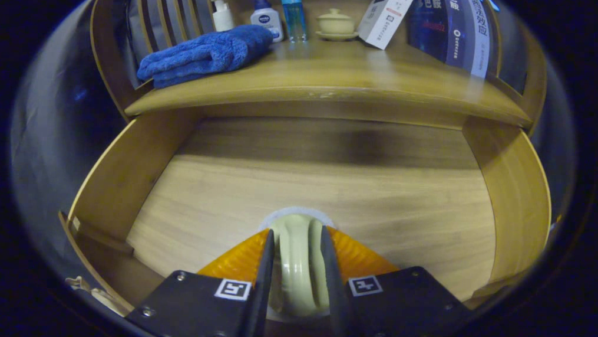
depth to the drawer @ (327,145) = 10.5 in
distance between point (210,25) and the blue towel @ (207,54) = 10.9 in
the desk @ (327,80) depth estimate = 5.6 in
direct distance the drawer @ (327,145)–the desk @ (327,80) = 5.2 in
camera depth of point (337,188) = 8.7 in
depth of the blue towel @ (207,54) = 6.3 in
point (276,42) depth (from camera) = 12.7 in
